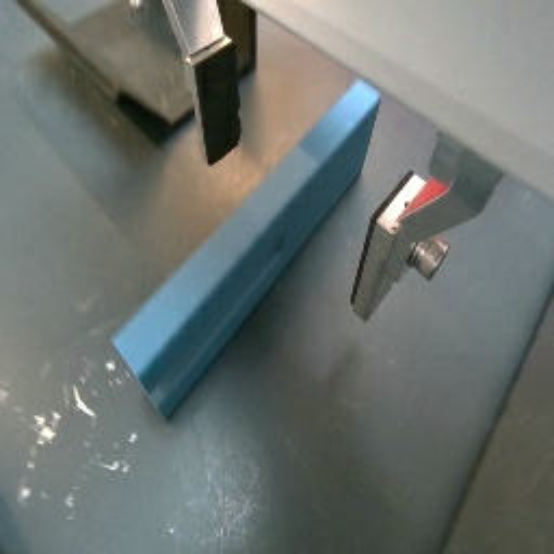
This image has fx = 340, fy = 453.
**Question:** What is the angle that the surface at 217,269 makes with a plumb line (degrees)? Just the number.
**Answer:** 89

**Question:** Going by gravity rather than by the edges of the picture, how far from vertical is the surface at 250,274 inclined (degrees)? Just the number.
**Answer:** 1

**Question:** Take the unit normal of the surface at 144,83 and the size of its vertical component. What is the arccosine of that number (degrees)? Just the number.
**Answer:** 1

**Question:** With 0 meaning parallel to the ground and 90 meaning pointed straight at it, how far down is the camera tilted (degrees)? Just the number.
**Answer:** 57

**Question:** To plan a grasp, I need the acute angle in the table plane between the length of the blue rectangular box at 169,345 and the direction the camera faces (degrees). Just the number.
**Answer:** 37

